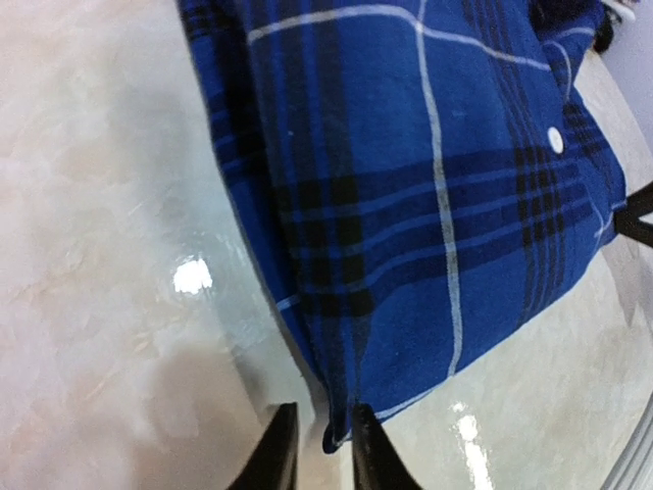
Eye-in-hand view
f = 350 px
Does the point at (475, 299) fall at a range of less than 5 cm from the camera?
no
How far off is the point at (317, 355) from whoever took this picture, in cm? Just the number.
9.9
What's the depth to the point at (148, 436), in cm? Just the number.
9.2
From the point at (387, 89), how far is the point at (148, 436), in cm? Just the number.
12.9
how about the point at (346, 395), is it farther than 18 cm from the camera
no
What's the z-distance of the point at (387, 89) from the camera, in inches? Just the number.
3.4
